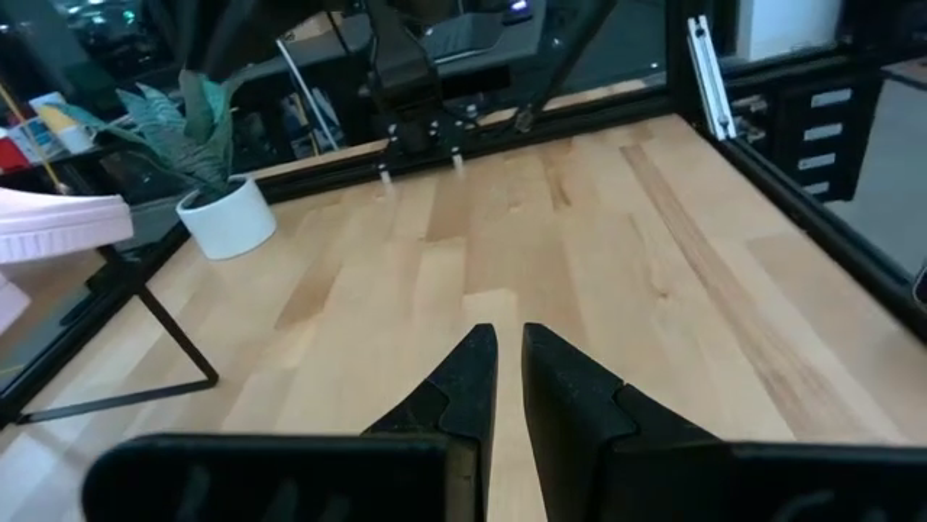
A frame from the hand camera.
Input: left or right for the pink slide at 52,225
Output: Left, as far as I can tell.
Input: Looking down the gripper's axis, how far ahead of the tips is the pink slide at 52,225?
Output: Roughly 5.2 in.
